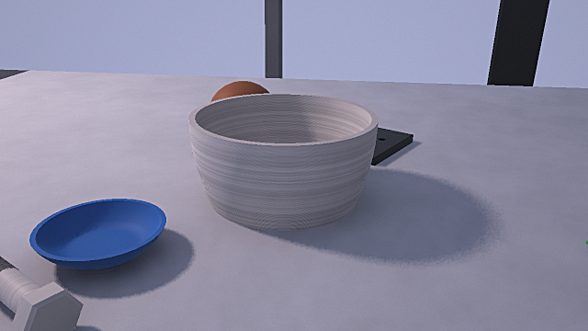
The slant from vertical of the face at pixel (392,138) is 90°.
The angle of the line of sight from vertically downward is 68°.
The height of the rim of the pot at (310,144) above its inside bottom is 2.2 in.
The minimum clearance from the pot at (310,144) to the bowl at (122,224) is 1.4 in.
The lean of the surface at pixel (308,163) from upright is 3°.
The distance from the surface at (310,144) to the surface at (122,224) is 5.3 in.
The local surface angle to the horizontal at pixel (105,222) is 39°.
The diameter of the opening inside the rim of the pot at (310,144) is 5.0 in.
